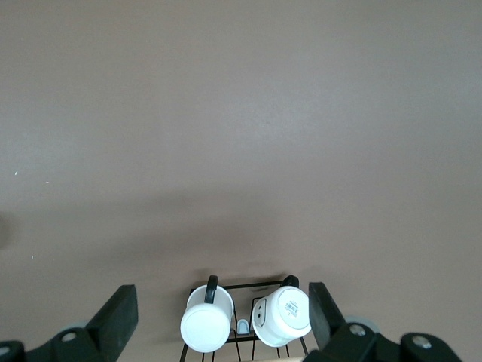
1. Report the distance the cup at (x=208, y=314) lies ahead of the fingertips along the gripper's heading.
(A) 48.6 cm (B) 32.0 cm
B
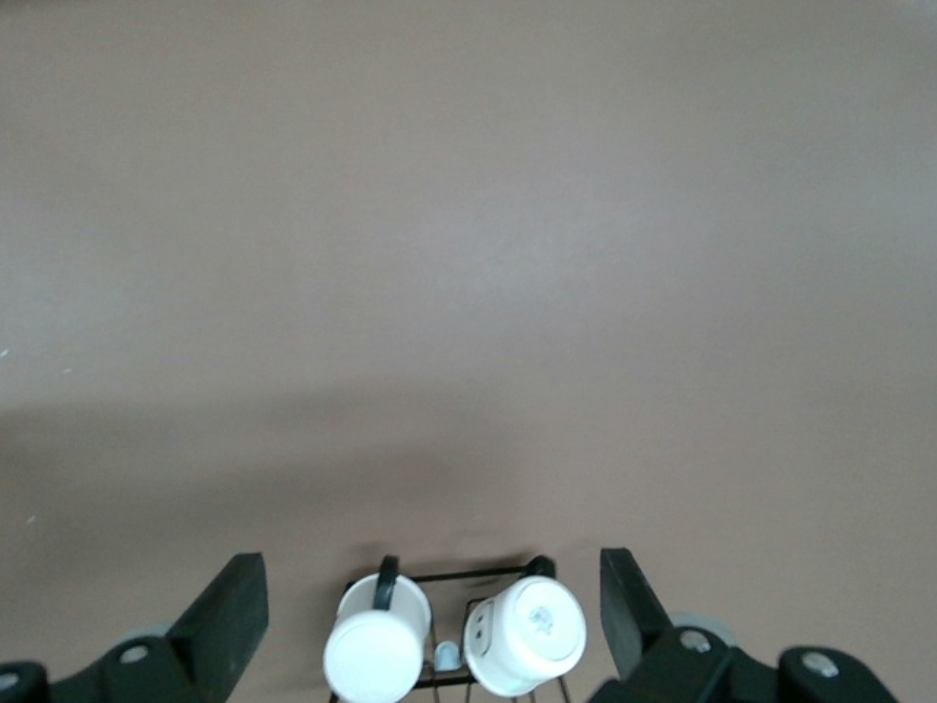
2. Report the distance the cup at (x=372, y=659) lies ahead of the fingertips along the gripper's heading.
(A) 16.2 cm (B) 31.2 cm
B
